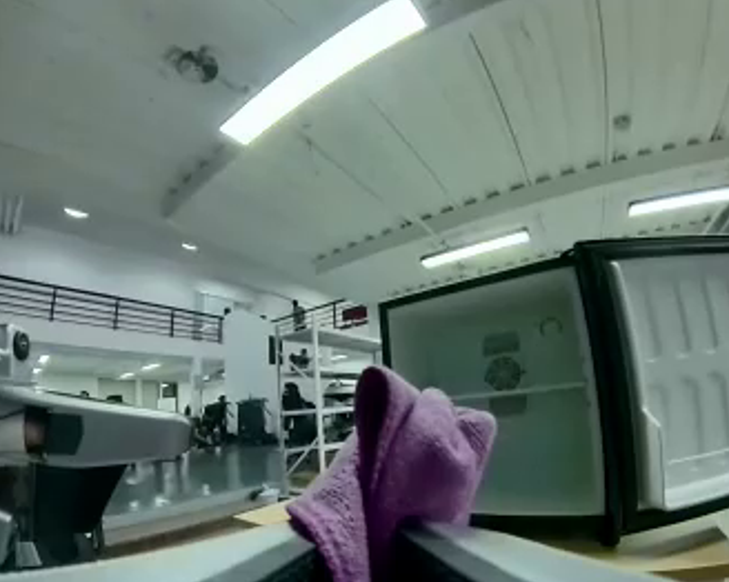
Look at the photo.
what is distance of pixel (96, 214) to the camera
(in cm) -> Approximately 273.5 centimeters.
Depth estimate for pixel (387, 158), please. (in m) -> Approximately 2.593 meters.
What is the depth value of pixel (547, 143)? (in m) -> Approximately 2.417 meters.
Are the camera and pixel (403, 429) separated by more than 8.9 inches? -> No.
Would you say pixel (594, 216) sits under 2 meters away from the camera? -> No.
